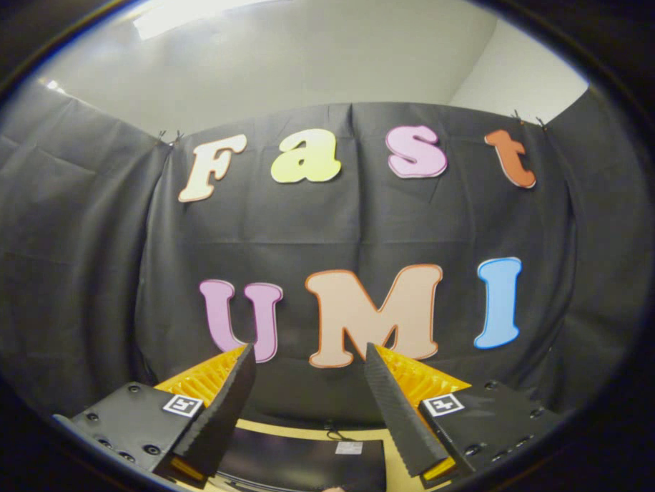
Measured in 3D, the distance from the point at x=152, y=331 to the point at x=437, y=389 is 940 mm.
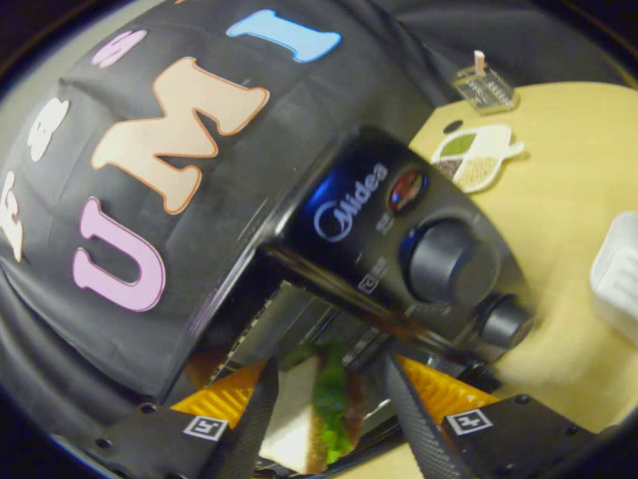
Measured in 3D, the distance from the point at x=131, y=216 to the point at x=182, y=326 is 356 mm.
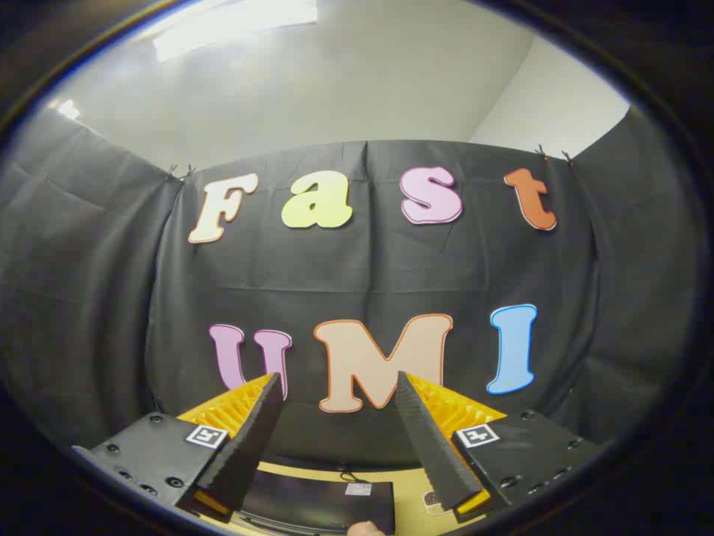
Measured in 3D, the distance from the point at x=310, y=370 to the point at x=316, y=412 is 151 mm.
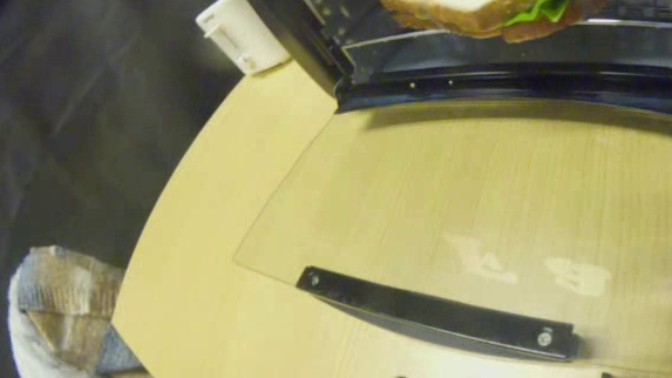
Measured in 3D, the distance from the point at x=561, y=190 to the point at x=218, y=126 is 501 mm.
